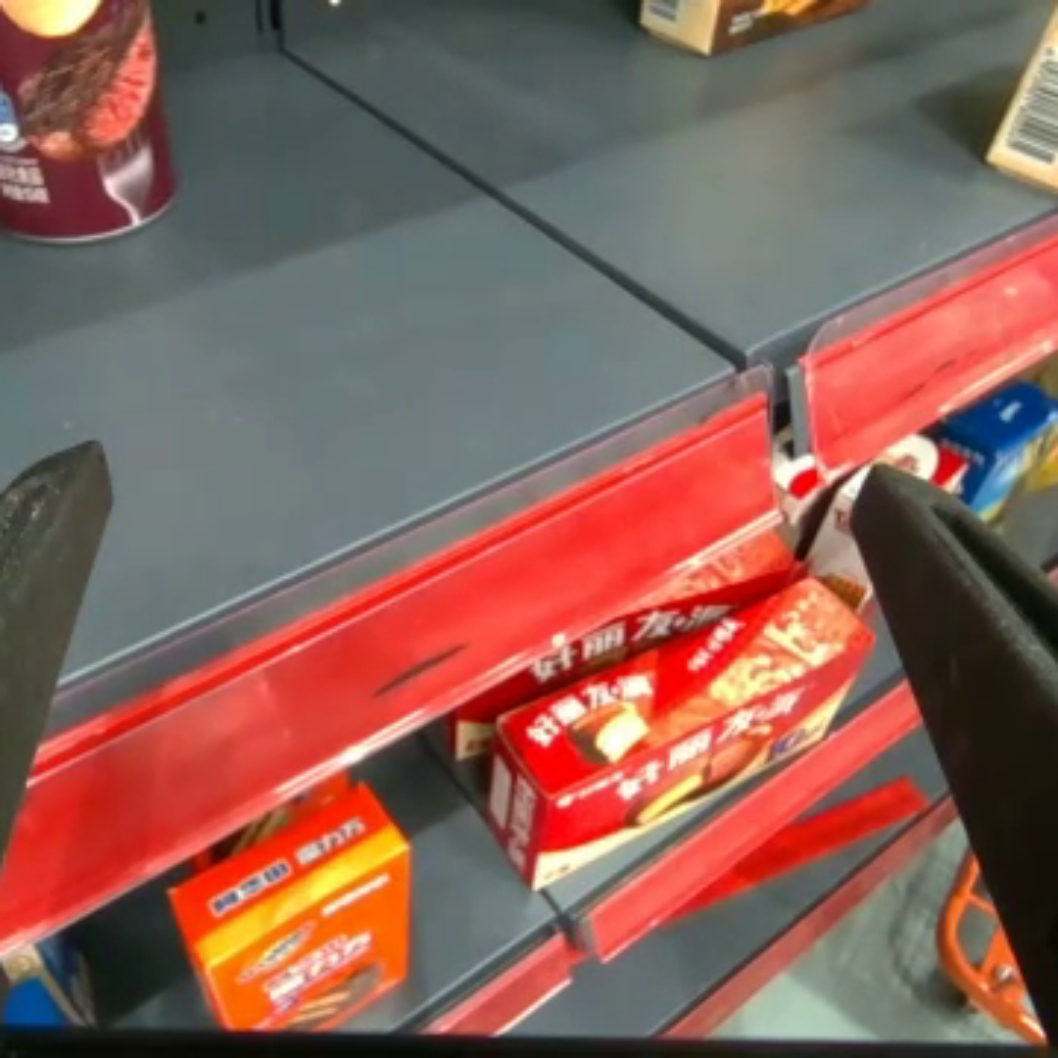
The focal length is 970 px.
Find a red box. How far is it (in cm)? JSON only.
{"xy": [618, 750], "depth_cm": 53.1}
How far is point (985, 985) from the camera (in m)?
0.981
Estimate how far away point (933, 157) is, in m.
0.362
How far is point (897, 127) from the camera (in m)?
0.378
